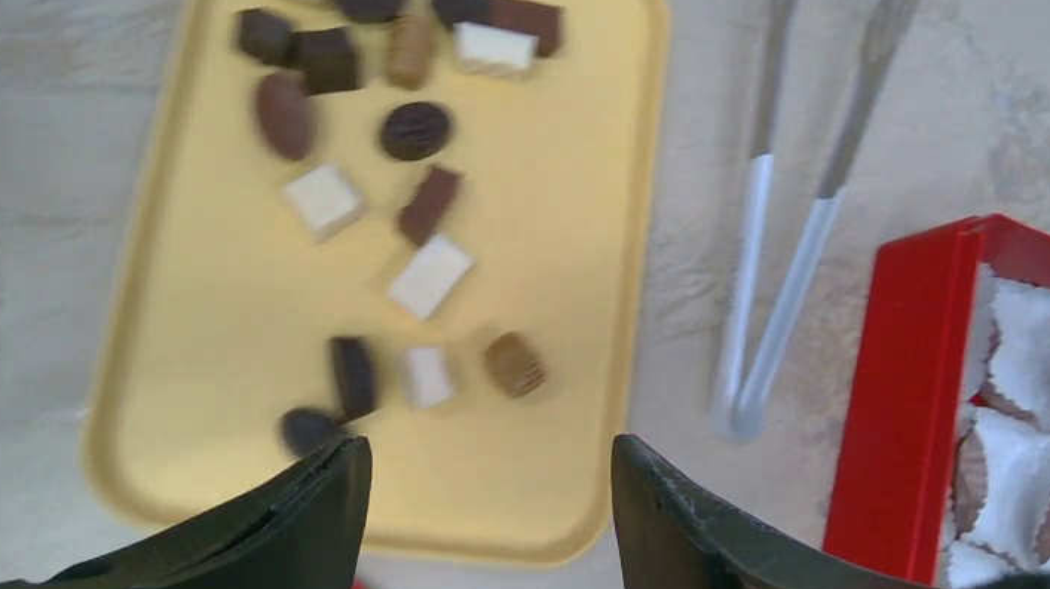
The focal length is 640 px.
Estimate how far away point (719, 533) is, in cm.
8.9
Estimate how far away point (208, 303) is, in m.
0.268
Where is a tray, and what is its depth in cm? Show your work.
Pixel: (241, 367)
Edge pixels: (132, 219), (641, 281)
Size in pixels = √((641 - 132)² + (281 - 219)²) = 513 px
Physical size ≈ 22.7 cm
Distance from the camera = focal length · physical size / size in pixels = 640 · 22.7 / 513 = 28.3 cm
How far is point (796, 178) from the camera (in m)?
0.355
